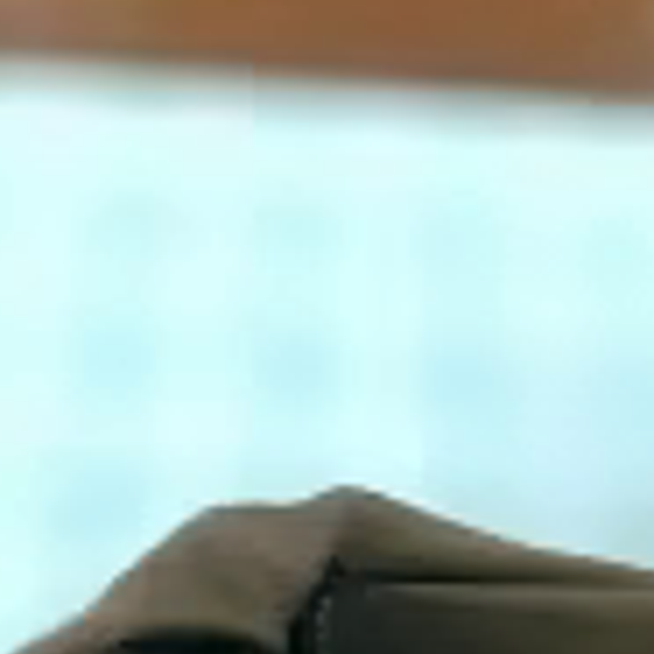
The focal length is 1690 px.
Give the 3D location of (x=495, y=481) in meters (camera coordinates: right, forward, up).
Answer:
(0.069, 0.687, -0.063)

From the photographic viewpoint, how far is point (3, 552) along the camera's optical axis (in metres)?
0.66

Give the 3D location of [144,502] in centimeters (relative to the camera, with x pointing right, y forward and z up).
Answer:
(-7.3, 67.1, -7.0)

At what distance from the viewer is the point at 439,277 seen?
0.74 meters

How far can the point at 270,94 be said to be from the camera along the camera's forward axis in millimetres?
783

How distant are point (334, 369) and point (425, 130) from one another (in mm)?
134

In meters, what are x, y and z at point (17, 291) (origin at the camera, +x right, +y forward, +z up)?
(-0.131, 0.718, 0.015)

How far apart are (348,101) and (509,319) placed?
0.437 ft

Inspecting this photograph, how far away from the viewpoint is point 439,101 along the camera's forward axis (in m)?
0.79

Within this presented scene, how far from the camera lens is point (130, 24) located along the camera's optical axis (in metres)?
0.80

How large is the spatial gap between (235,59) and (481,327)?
0.18 m

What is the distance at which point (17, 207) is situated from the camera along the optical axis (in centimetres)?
74.0

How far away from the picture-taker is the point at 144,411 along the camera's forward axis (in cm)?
69.3

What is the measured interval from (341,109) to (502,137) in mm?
75

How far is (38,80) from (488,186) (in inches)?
8.33

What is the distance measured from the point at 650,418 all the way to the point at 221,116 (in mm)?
237

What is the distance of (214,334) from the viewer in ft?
2.35

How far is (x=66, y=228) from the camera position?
0.74 meters
